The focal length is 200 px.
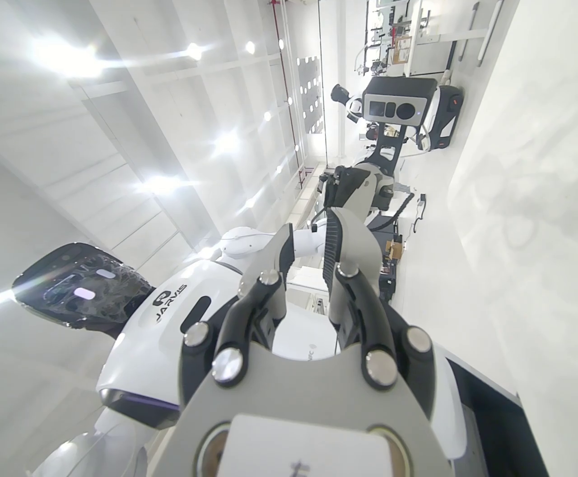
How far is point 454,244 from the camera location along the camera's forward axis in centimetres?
202.4

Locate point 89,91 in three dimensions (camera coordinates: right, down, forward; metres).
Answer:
(-2.967, -1.804, 2.737)

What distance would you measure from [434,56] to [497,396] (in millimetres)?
3667

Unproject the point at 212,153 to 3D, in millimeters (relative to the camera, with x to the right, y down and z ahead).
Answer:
(-1983, -1455, 4205)

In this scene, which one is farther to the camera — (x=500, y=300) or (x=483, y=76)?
(x=483, y=76)

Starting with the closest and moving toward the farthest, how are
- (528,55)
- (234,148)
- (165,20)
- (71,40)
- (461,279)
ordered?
(528,55), (461,279), (71,40), (165,20), (234,148)

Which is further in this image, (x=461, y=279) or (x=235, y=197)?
(x=235, y=197)

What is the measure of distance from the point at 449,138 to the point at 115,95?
15.264 feet

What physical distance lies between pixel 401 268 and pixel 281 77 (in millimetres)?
5887

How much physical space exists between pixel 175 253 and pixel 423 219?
469.1 cm

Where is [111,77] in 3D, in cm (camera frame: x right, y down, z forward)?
(-281.4, -211.1, 290.2)

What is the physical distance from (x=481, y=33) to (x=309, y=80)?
485.2 centimetres

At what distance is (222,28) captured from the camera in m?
3.967

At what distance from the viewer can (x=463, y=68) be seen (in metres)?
2.278

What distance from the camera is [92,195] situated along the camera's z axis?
9.729 ft

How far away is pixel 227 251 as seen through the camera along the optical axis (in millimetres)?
560

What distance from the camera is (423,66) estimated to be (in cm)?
276.9

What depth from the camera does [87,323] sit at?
410mm

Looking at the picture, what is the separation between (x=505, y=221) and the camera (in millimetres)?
288

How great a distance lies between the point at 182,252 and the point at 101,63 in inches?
125.36

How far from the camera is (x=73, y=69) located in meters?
2.589

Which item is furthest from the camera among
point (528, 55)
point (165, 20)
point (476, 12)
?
point (165, 20)

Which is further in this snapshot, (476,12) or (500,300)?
(476,12)
